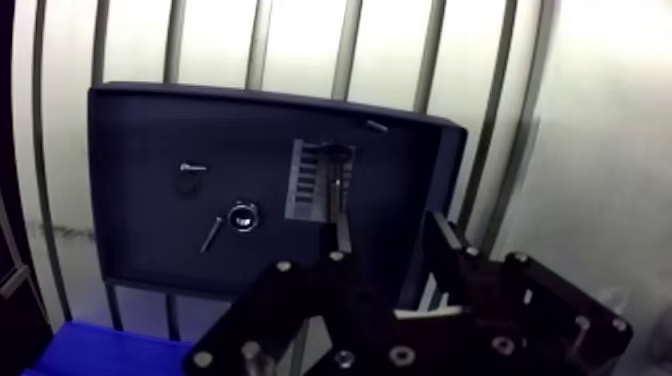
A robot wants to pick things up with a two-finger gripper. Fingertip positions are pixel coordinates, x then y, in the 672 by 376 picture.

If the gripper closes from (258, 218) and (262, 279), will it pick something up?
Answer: No

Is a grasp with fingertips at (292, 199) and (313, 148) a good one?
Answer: No

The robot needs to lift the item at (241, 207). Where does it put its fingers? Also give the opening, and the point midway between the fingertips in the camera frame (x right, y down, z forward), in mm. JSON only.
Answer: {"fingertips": [[215, 200], [276, 220]], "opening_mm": 39, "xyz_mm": [-46, 12, 230]}

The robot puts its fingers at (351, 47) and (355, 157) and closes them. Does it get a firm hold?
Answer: No

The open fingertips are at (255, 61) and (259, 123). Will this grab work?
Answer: Yes

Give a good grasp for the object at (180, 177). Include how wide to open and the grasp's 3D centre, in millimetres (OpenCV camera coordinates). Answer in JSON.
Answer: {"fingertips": [[204, 62], [224, 113]], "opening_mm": 31, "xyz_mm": [-59, -57, 200]}

